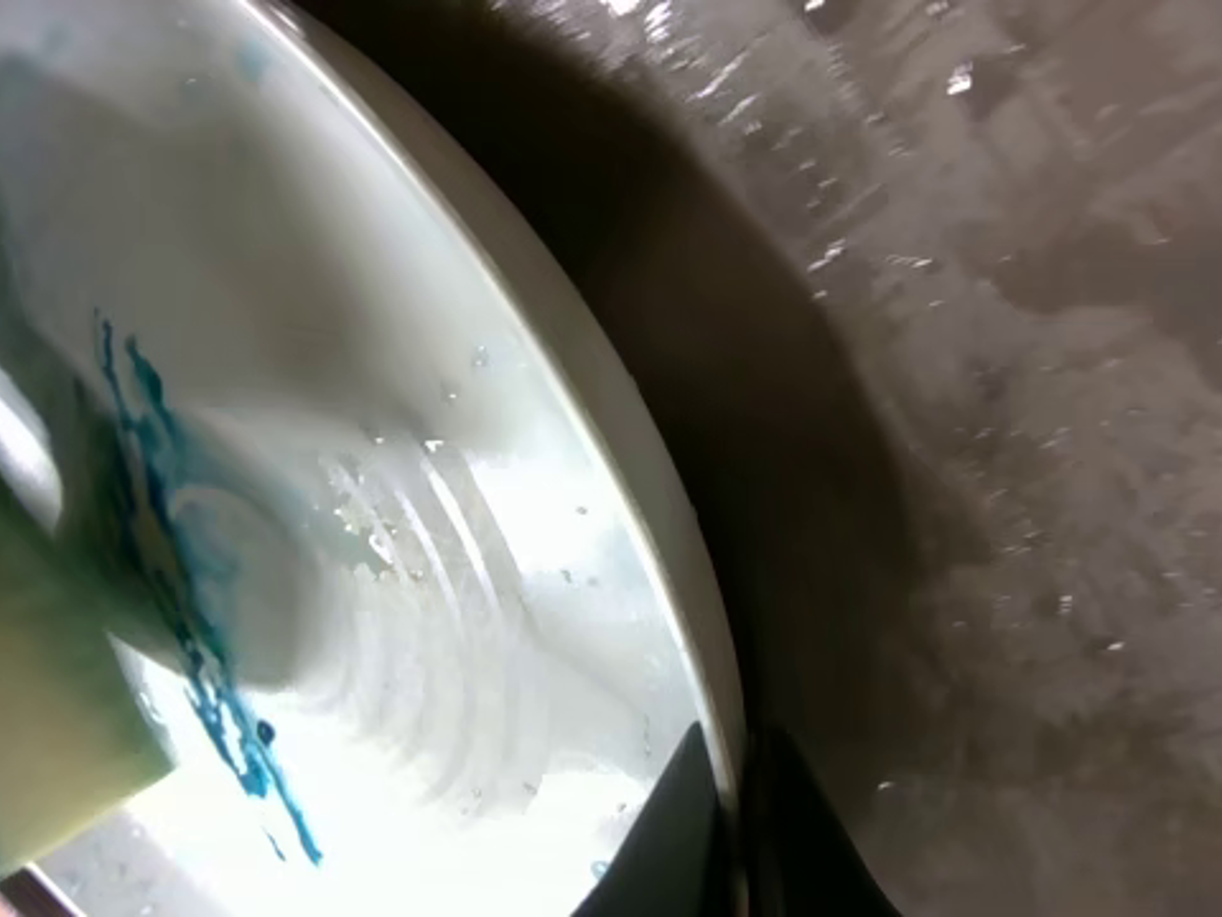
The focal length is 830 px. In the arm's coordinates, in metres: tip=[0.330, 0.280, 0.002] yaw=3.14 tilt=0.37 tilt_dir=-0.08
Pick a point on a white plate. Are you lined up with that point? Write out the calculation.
White plate: at (408, 523)
Going straight down, the gripper lands at: (760, 715)
Gap right in the image ≈ -0.051 m
Gap up in the image ≈ 0.018 m
Image right, in the arm's axes = (cos(yaw), sin(yaw)) = (cos(3.14), sin(3.14)) = (-1.000, 0.002)
Image up, in the arm's axes = (-sin(yaw), cos(yaw)) = (-0.002, -1.000)
Move = gap right × image right + gap up × image up = -0.051 × (-1.000, 0.002) + 0.018 × (-0.002, -1.000) = (0.051, -0.018) m
New position = tip + move = (0.330, 0.280) + (0.051, -0.018) = (0.381, 0.262) m
Length of the move = √(0.051² + (-0.018)²) = 0.054 m
Lined up (within 0.02 m)? 0.054 ≥ 0.02, so no
